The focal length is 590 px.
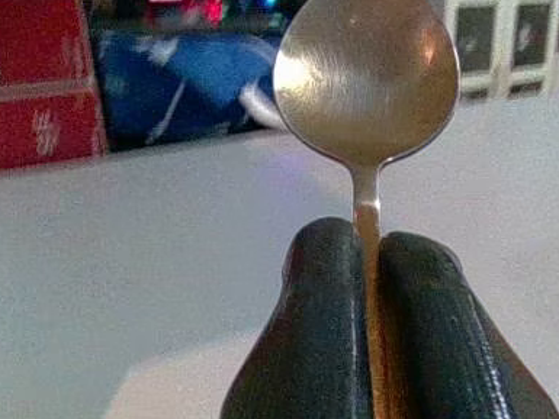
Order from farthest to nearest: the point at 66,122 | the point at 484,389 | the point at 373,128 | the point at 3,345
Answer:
the point at 66,122
the point at 3,345
the point at 373,128
the point at 484,389

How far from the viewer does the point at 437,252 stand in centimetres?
8.6

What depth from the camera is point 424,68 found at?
0.427 ft

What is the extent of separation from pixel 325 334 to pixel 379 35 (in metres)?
0.087

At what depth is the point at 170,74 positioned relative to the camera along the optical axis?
2.732 ft

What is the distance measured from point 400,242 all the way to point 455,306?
2.1 cm

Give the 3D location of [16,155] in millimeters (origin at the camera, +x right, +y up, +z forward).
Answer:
(-300, 61, 694)

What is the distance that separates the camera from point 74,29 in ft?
2.245

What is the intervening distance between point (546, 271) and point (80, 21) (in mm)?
563

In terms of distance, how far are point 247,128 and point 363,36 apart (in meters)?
0.761

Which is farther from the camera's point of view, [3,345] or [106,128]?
[106,128]

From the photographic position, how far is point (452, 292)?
74mm

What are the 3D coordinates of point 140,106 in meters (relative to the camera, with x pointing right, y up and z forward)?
(-0.194, 0.144, 0.841)

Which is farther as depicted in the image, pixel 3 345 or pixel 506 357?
pixel 3 345

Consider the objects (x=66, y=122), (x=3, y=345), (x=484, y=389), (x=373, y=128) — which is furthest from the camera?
(x=66, y=122)

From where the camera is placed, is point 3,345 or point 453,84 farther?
point 3,345

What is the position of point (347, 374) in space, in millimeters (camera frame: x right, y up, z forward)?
(7, -18, 62)

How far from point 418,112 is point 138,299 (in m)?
0.330

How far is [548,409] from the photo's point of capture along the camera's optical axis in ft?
0.205

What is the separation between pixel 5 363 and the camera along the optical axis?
14.14 inches

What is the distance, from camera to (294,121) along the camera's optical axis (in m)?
0.134

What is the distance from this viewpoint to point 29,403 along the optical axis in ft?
1.064

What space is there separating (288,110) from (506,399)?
3.50 inches
